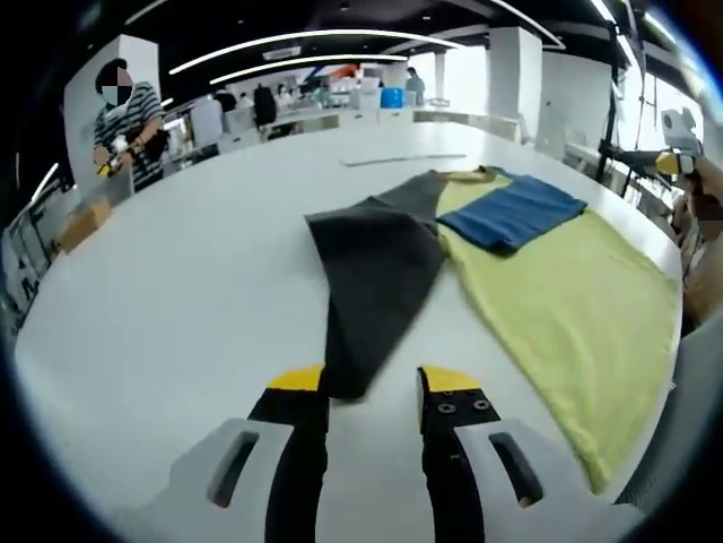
Give the depth of the dark grey sleeve located at <373, 260> relative to the camera.
about 18.9 cm
Distance of the spot at <498, 269> from the lens?
about 19.1 cm
What's the distance from my viewpoint to the spot at <353, 396>?
about 12.6 cm
Distance from camera to the blue sleeve located at <514, 212> minus distance to the white table located at <192, 294>: what is it?
about 6.7 cm
What's the camera-distance offset of the spot at <183, 218> beyond the spot at <207, 338>?
about 17.1 cm
Distance from camera: which is greater, the spot at <479, 104> or the thin pale strip located at <401, 160>?
the spot at <479, 104>
Tell me the distance from the camera to the spot at <269, 165>.
about 49.5 cm
From the camera, how far is the spot at <384, 205>?
about 27.9 cm
